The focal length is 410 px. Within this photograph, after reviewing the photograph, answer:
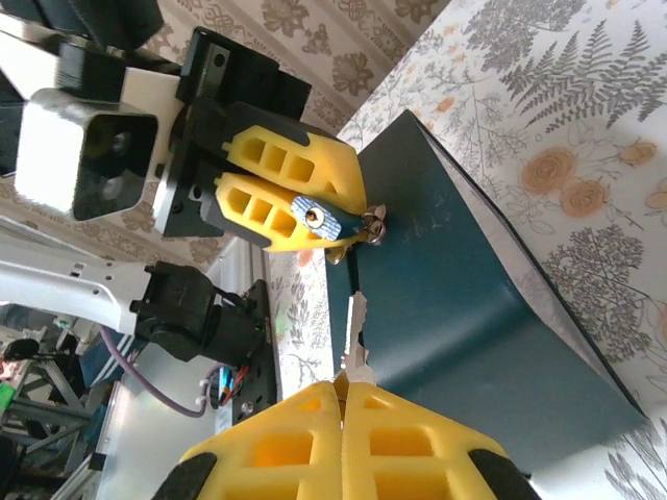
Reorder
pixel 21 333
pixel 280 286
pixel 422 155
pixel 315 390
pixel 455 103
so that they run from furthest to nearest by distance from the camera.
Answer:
pixel 21 333 > pixel 280 286 > pixel 455 103 > pixel 422 155 > pixel 315 390

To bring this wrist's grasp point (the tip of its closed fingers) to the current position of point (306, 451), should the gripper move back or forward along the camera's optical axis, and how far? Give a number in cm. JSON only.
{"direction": "back", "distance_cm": 2.2}

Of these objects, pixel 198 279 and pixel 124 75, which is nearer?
pixel 124 75

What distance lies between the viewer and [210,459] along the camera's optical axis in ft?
0.201

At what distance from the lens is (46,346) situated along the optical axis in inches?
107.35

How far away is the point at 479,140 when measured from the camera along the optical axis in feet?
1.220

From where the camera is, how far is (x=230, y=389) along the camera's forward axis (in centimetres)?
49.6

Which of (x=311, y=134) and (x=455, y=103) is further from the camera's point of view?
(x=455, y=103)

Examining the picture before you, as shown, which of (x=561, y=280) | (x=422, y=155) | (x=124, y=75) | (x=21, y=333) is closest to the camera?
(x=124, y=75)

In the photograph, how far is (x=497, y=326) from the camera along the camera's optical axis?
0.406 ft

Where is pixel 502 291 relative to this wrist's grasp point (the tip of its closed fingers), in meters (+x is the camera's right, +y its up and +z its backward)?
(0.050, 0.023, -0.031)

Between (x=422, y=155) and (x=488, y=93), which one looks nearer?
(x=422, y=155)

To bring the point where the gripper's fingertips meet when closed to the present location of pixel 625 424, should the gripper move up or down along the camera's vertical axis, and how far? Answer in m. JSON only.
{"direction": "down", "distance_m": 0.044}

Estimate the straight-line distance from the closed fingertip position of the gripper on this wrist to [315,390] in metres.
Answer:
0.011

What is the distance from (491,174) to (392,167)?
16.8cm

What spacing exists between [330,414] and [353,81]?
660 mm

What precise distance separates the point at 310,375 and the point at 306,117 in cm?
44.5

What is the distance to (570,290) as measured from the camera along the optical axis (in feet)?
0.808

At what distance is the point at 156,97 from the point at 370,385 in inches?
6.32

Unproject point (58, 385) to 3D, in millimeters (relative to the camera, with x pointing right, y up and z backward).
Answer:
(-2112, -1042, -3071)

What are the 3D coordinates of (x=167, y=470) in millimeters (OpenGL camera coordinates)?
(-227, -298, -544)

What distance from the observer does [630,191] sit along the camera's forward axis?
0.246 metres

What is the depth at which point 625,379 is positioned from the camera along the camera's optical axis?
204 mm

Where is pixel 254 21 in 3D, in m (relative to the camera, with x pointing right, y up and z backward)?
(-0.117, 0.331, -0.586)

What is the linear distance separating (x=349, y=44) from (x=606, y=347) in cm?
56.5

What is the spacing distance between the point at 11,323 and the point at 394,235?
3.268 meters

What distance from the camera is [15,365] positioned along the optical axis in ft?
8.955
